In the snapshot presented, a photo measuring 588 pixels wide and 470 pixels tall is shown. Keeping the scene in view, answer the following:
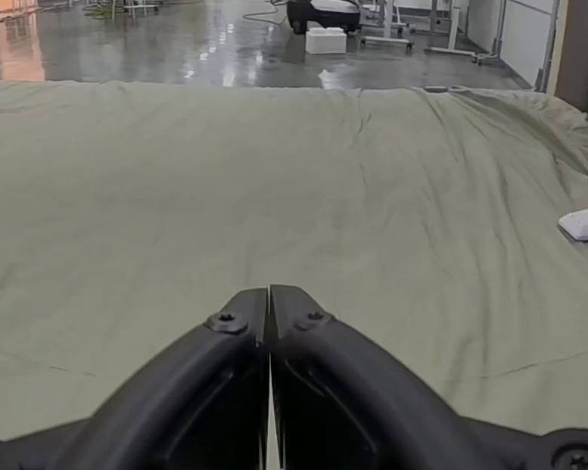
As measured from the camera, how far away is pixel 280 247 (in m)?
0.485

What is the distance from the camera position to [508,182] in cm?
60.0

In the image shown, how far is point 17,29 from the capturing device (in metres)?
4.068

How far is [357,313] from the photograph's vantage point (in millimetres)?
409

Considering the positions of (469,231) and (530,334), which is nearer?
(530,334)

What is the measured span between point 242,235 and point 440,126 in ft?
1.590

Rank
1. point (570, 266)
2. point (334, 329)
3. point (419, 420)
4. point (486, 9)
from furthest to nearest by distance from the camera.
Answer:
point (486, 9) > point (570, 266) > point (334, 329) > point (419, 420)

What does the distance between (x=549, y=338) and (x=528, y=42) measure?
2747 mm

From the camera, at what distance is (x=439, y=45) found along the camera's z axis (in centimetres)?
351.7

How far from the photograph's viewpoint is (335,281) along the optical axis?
17.47 inches

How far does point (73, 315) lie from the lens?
376 millimetres

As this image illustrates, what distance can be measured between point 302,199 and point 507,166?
34.2cm

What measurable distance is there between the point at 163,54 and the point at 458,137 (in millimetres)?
3052

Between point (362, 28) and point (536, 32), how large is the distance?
1.919 meters

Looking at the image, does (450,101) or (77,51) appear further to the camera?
(77,51)

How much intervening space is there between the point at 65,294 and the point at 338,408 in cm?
39.3

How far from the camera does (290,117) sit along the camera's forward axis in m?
0.798

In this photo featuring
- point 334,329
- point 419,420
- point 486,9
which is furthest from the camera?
point 486,9

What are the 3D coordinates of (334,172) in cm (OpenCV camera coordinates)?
(5.9, -9.0, 62.6)

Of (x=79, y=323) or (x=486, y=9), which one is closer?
(x=79, y=323)

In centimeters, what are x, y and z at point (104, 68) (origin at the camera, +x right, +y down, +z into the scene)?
(-143.8, -118.4, 284.6)

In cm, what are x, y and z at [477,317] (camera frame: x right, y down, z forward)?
(17.6, 8.8, 40.0)

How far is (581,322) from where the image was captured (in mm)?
382
